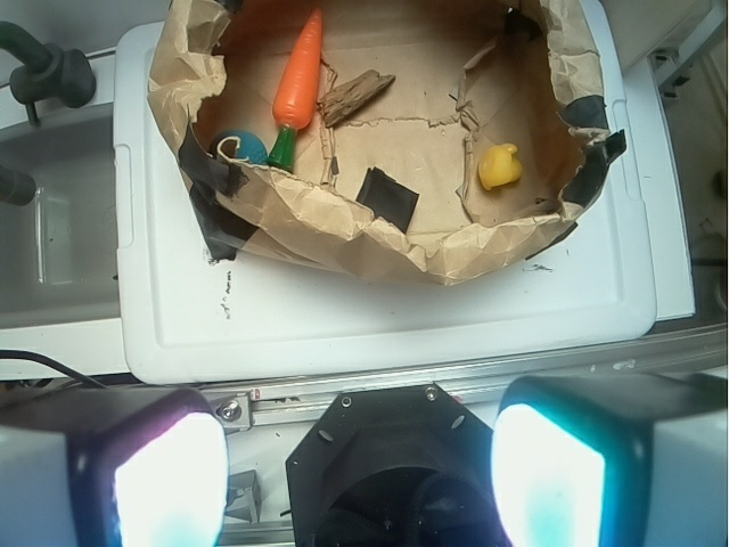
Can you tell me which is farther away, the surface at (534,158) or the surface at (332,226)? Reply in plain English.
My answer is the surface at (534,158).

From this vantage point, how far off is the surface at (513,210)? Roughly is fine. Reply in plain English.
The camera is 27 centimetres from the surface at (513,210).

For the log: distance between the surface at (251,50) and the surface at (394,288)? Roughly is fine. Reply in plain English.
About 21 centimetres.

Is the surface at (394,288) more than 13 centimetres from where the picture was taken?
Yes

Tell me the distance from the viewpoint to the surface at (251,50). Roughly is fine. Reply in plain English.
It's about 28 centimetres away.

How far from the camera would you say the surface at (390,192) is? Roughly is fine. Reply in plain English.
It's roughly 27 centimetres from the lens.

